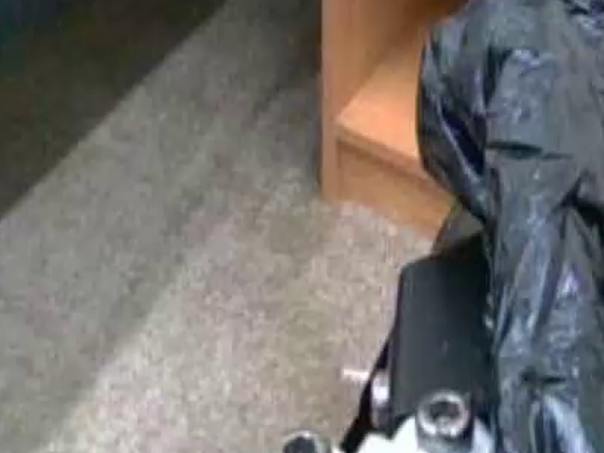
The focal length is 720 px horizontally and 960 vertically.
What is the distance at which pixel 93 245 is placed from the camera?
0.655 metres

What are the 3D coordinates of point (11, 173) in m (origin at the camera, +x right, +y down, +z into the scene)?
(-0.254, -0.035, 0.711)

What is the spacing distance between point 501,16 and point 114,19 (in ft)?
2.606

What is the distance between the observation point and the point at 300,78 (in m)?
0.794

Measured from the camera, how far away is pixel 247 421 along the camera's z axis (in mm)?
542

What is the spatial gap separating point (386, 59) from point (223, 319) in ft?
0.773

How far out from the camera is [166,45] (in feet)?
2.734

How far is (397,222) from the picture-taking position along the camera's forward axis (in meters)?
0.657

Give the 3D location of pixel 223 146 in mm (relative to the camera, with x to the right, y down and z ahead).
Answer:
(-71, -58, 729)

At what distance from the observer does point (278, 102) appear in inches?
30.31

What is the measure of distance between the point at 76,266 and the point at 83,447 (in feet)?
0.468

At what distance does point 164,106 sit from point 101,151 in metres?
0.074

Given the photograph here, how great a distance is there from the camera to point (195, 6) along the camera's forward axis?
0.880m

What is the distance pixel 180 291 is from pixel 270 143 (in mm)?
165

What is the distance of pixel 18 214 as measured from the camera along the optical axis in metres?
0.679

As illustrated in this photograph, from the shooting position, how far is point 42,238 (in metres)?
0.662

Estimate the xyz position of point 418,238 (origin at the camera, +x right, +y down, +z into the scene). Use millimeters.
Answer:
(107, 8, 646)
